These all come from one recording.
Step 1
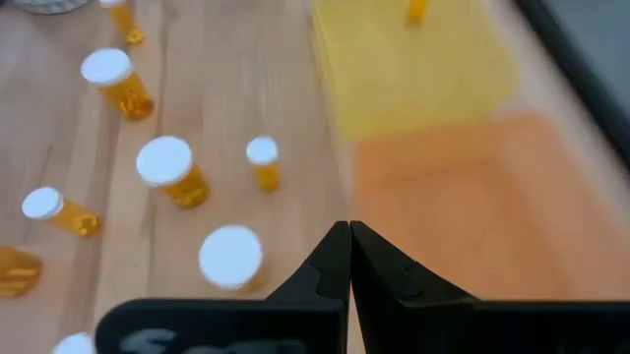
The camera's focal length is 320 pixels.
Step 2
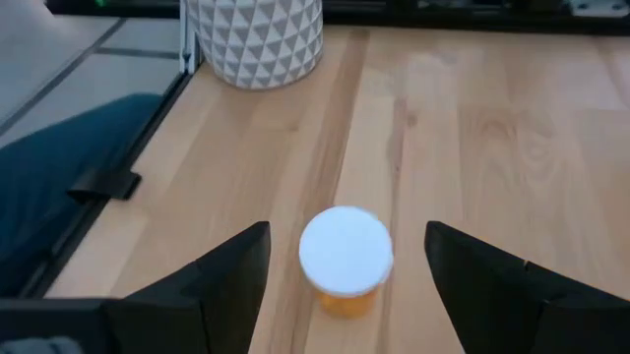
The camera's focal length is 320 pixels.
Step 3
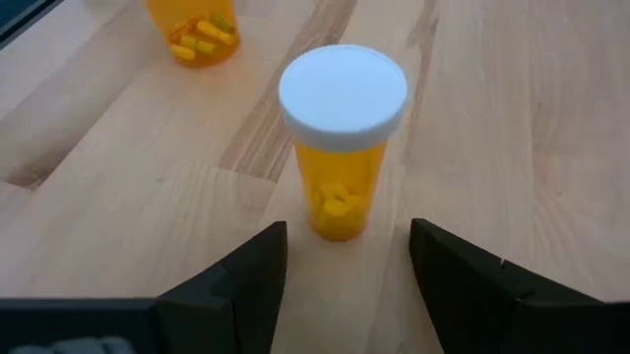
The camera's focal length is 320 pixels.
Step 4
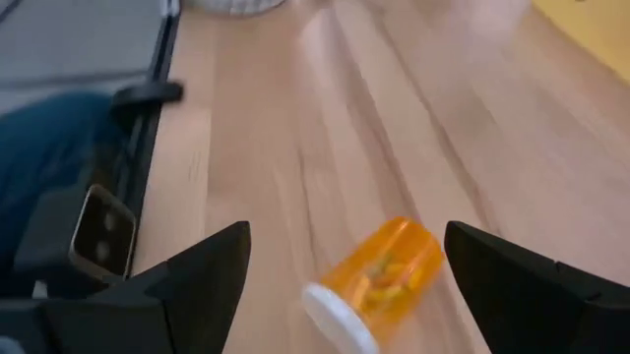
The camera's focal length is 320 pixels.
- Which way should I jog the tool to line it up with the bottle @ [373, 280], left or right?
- Right
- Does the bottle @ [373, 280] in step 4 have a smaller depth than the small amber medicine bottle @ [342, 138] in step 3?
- No
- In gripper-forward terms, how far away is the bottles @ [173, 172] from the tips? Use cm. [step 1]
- 14.7 cm
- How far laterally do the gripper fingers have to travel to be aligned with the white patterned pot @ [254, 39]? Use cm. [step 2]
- 6.5 cm to the left
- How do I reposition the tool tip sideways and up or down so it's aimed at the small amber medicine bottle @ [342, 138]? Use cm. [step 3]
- 0.5 cm to the left, 4.2 cm up
